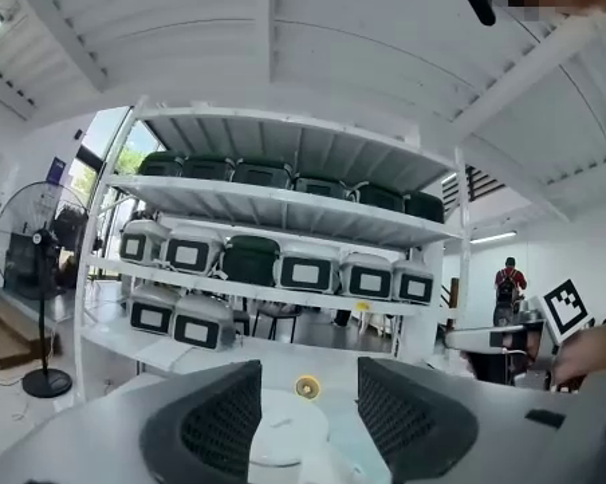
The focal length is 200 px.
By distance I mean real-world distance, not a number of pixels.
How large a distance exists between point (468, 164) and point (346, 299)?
7.762ft

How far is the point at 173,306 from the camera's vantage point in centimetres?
98.9

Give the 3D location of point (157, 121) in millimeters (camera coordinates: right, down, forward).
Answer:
(-904, -765, 1020)

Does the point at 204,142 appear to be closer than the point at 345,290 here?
No

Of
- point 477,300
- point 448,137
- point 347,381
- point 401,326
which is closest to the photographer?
point 347,381

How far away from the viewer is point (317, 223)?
124.7 centimetres

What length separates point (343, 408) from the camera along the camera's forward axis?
581 mm

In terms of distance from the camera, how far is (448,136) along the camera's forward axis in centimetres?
174.2

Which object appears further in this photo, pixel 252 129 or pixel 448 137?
pixel 448 137

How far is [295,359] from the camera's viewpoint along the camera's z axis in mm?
1018

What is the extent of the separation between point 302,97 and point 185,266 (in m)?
1.781

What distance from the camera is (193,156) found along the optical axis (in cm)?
102.0

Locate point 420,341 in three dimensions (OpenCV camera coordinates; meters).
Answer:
(0.880, 0.736, 1.273)

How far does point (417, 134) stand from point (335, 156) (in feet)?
3.555

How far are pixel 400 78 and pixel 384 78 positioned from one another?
0.149 metres

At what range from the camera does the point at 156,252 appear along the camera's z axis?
97.9 centimetres

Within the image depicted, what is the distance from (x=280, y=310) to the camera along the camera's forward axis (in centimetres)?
226.6
